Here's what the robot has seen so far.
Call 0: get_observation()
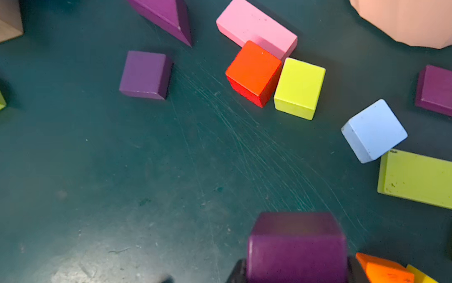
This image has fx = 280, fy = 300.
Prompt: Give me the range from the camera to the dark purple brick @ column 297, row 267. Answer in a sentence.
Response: It's roughly 8.2cm from the lens.

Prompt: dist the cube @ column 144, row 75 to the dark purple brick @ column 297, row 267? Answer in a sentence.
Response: It comes to 18.5cm.

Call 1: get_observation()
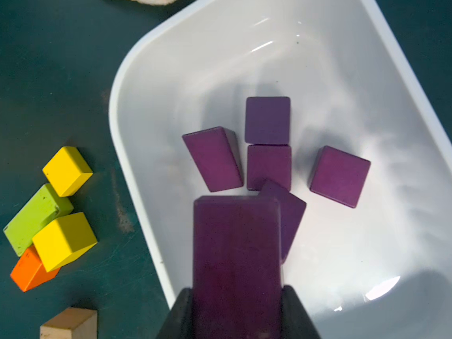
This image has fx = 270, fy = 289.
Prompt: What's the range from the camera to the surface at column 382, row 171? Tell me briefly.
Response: Maybe 18.4cm.

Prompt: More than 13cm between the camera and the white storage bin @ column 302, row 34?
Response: Yes.

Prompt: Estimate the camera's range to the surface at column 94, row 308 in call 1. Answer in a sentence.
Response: The camera is 24.4cm from the surface at column 94, row 308 in call 1.

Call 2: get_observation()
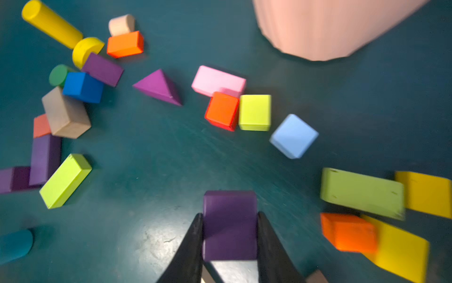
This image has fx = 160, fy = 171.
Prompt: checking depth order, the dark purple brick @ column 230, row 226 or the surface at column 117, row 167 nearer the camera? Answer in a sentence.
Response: The dark purple brick @ column 230, row 226 is nearer.

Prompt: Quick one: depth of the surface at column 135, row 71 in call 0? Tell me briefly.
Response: Depth: 23.0cm.

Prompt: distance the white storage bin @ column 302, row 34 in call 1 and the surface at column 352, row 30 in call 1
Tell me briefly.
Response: roughly 4.9cm

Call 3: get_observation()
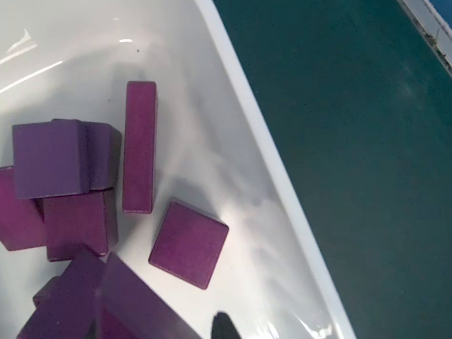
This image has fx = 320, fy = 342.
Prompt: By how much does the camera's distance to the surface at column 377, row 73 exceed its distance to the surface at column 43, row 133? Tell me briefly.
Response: About 7.8cm further away.

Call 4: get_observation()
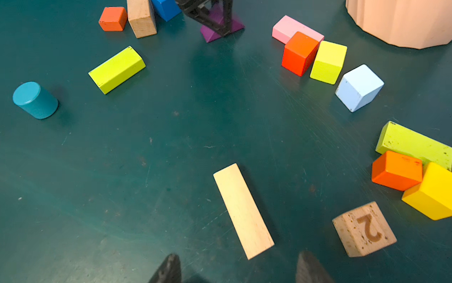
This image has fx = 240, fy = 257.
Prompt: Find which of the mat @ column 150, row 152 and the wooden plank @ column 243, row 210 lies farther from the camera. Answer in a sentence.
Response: The mat, it's more distant.

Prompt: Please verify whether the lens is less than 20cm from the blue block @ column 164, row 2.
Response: No.

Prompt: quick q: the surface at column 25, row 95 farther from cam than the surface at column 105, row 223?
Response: Yes.

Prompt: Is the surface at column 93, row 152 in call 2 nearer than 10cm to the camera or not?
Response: No.

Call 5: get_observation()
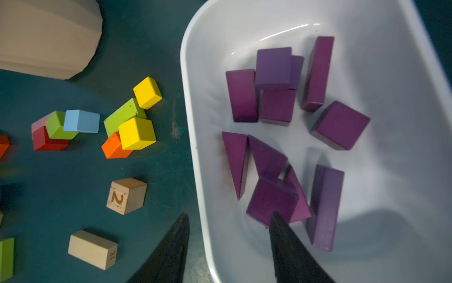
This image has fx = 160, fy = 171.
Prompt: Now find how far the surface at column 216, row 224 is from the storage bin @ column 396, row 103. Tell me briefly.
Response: Approximately 16.3cm.

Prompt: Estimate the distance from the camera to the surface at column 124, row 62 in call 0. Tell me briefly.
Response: About 25.0cm from the camera.

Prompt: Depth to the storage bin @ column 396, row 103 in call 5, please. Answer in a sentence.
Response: That's 11.7cm.

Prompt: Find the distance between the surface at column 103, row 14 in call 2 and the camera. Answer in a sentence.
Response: Its depth is about 26.9cm.

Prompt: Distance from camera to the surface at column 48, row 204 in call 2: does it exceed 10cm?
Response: Yes.

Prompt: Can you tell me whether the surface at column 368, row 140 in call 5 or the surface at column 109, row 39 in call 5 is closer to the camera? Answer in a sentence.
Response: The surface at column 368, row 140 in call 5 is closer.

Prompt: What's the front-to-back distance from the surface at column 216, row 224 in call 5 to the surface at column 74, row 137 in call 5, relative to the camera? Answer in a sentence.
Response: The surface at column 74, row 137 in call 5 is farther by 14.0cm.

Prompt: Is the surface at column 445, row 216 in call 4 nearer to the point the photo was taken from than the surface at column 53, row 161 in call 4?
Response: Yes.

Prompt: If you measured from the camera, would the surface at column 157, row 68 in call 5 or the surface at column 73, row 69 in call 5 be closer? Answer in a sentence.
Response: That's the surface at column 157, row 68 in call 5.

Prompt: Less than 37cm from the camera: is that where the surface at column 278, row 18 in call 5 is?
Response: Yes.

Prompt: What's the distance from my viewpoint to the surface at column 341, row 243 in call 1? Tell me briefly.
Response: Estimated at 19.3cm.

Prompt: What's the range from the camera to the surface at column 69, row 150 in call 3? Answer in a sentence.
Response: The depth is 12.5cm.

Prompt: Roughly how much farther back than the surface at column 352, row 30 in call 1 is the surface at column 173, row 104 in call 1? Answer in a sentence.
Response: That's about 6.4cm.

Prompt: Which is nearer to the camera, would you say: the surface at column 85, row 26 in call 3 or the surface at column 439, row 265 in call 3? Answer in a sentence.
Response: It looks like the surface at column 85, row 26 in call 3 is nearer.

